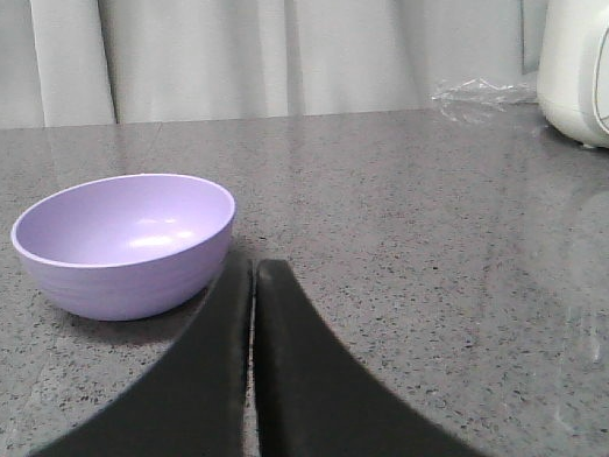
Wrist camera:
I'm curious how wide the round lavender plastic bowl is. Tell me briefly.
=> The width of the round lavender plastic bowl is 11.5 cm.
What's the distance from my viewpoint to the round lavender plastic bowl? Tell me briefly.
=> The depth of the round lavender plastic bowl is 40.5 cm.
